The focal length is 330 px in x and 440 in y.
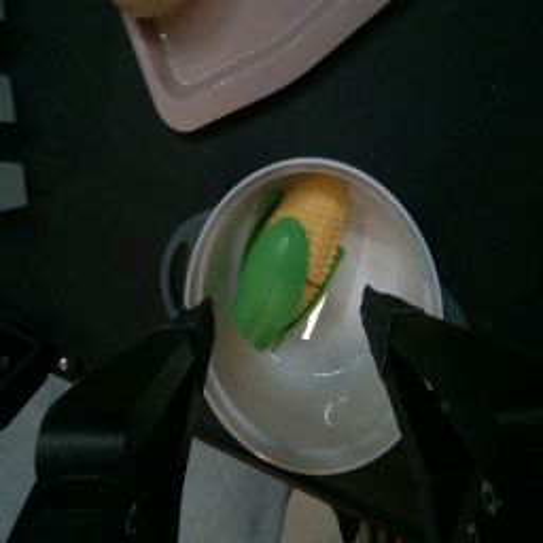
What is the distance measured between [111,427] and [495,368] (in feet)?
0.297

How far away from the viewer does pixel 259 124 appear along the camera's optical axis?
18.1cm

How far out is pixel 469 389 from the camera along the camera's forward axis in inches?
3.10

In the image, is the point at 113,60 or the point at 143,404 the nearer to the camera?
the point at 143,404

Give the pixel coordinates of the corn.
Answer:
(302,238)

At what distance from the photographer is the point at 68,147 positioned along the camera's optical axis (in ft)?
0.691

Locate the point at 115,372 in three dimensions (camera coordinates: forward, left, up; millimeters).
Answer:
(88, 41, -20)

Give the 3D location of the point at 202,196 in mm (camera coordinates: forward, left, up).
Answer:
(196, 40, 34)

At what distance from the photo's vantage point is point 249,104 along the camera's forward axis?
0.180m

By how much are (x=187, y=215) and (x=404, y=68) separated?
0.430 ft

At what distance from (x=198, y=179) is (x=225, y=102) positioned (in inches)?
1.51

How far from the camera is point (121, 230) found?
0.701ft

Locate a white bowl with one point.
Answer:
(359, 435)

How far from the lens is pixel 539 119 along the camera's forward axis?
154 millimetres

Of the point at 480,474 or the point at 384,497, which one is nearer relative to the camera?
the point at 480,474

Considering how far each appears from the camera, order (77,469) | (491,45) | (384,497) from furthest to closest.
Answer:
1. (384,497)
2. (491,45)
3. (77,469)

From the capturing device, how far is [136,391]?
8.0 centimetres

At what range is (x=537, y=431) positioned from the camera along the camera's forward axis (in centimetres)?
7.0

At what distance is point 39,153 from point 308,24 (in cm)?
18.3
